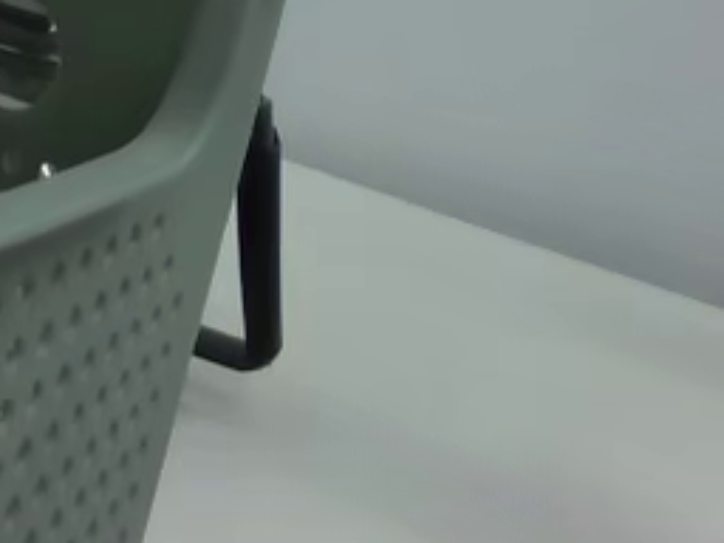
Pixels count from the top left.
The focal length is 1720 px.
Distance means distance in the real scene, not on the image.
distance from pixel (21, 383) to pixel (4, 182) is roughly 6 in
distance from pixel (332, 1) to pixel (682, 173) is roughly 8 in
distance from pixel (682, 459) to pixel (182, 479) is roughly 8 in
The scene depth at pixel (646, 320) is 32 in.
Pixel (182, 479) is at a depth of 21 in.
